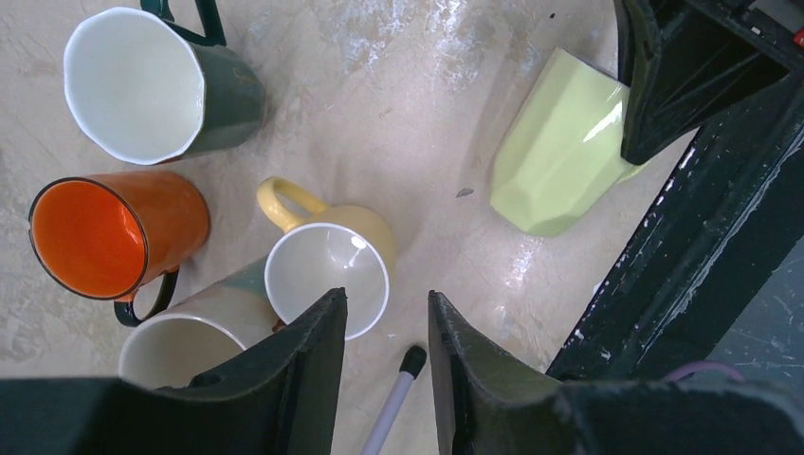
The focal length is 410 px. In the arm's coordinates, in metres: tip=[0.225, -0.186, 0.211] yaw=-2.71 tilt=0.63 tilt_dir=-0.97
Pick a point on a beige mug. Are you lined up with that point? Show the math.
Beige mug: pixel (190, 342)
Spot straight below the gripper: (425, 207)
Offset right in the image ≈ -0.157 m
Offset up in the image ≈ -0.084 m
Image right, in the arm's axes = (cos(yaw), sin(yaw)) = (cos(-2.71), sin(-2.71)) = (-0.908, -0.418)
Image up, in the arm's axes = (-sin(yaw), cos(yaw)) = (0.418, -0.908)
Move = offset right * image right + offset up * image up = -0.157 * (-0.908, -0.418) + (-0.084) * (0.418, -0.908) = (0.107, 0.142) m
Target = tip + move = (0.225, -0.186) + (0.107, 0.142) = (0.332, -0.044) m
Distance to move = sqrt(0.107^2 + 0.142^2) = 0.178 m
Lined up (within 0.02 m)? 0.178 >= 0.02, so no
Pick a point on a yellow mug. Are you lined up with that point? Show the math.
Yellow mug: pixel (333, 266)
Spot straight below the gripper: (425, 207)
Offset right in the image ≈ -0.081 m
Offset up in the image ≈ -0.056 m
Image right, in the arm's axes = (cos(yaw), sin(yaw)) = (cos(-2.71), sin(-2.71)) = (-0.908, -0.418)
Image up, in the arm's axes = (-sin(yaw), cos(yaw)) = (0.418, -0.908)
Move = offset right * image right + offset up * image up = -0.081 * (-0.908, -0.418) + (-0.056) * (0.418, -0.908) = (0.050, 0.085) m
Target = tip + move = (0.225, -0.186) + (0.050, 0.085) = (0.275, -0.101) m
Distance to move = sqrt(0.050^2 + 0.085^2) = 0.099 m
Lined up (within 0.02 m)? 0.099 >= 0.02, so no
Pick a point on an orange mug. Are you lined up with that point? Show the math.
Orange mug: pixel (104, 232)
Spot straight below the gripper: (425, 207)
Offset right in the image ≈ -0.266 m
Offset up in the image ≈ -0.022 m
Image right, in the arm's axes = (cos(yaw), sin(yaw)) = (cos(-2.71), sin(-2.71)) = (-0.908, -0.418)
Image up, in the arm's axes = (-sin(yaw), cos(yaw)) = (0.418, -0.908)
Move = offset right * image right + offset up * image up = -0.266 * (-0.908, -0.418) + (-0.022) * (0.418, -0.908) = (0.232, 0.131) m
Target = tip + move = (0.225, -0.186) + (0.232, 0.131) = (0.457, -0.055) m
Distance to move = sqrt(0.232^2 + 0.131^2) = 0.266 m
Lined up (within 0.02 m)? 0.266 >= 0.02, so no
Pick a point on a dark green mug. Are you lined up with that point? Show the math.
Dark green mug: pixel (143, 80)
Spot straight below the gripper: (425, 207)
Offset right in the image ≈ -0.167 m
Offset up in the image ≈ 0.090 m
Image right, in the arm's axes = (cos(yaw), sin(yaw)) = (cos(-2.71), sin(-2.71)) = (-0.908, -0.418)
Image up, in the arm's axes = (-sin(yaw), cos(yaw)) = (0.418, -0.908)
Move = offset right * image right + offset up * image up = -0.167 * (-0.908, -0.418) + 0.090 * (0.418, -0.908) = (0.189, -0.012) m
Target = tip + move = (0.225, -0.186) + (0.189, -0.012) = (0.414, -0.198) m
Distance to move = sqrt(0.189^2 + (-0.012)^2) = 0.189 m
Lined up (within 0.02 m)? 0.189 >= 0.02, so no
